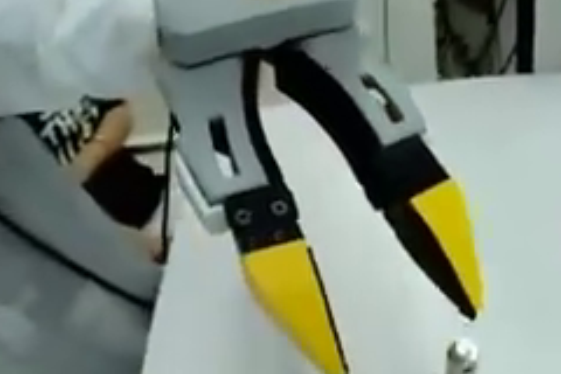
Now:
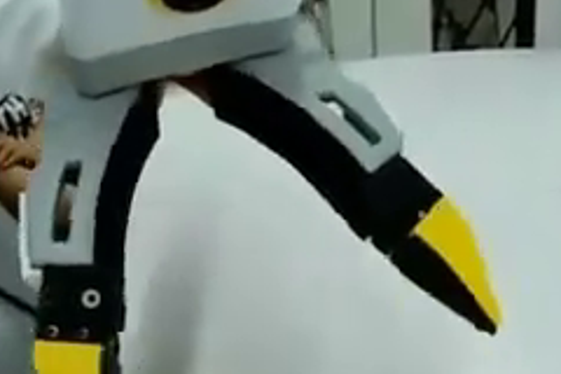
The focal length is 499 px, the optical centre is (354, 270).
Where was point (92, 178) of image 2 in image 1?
moved
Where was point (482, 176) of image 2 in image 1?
[493, 185]
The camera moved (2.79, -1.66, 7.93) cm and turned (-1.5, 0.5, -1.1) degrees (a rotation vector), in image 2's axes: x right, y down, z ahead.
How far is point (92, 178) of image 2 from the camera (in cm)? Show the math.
Same point in image 1: it moved, so can't triangulate
Estimated depth ≈ 13.1 cm
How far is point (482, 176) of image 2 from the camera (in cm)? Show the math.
Same point in image 1: (493, 185)
Lens distortion: small
With the camera's turn undone = (493, 185) rotated by (1.5, -0.5, 1.1) degrees = (491, 174)
Disparity in x = 491 − 482 = 9 px, too small to triangulate
Estimated depth ≈ 30.8 cm
